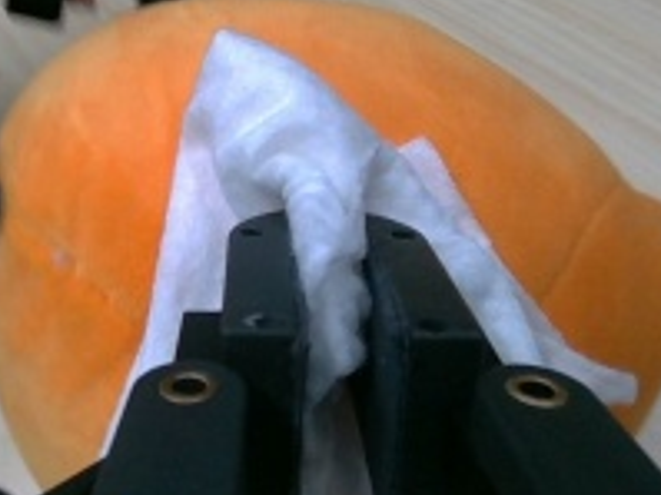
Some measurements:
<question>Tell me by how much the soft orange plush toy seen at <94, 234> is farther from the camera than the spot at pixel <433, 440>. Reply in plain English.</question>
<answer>0.027 m, approximately.</answer>
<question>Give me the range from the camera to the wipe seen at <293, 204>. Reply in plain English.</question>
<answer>0.095 m or so.</answer>
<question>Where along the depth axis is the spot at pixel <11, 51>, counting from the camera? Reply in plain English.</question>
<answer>About 0.328 m.</answer>
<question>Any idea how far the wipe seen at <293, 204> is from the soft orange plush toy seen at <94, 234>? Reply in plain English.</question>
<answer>0.031 m</answer>
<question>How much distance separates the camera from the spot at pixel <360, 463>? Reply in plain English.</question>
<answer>Depth: 0.090 m.</answer>
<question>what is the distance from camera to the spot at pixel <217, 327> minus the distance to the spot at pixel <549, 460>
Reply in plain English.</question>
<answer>Something like 0.022 m.</answer>
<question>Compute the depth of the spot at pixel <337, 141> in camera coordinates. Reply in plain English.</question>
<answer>That's 0.100 m.</answer>
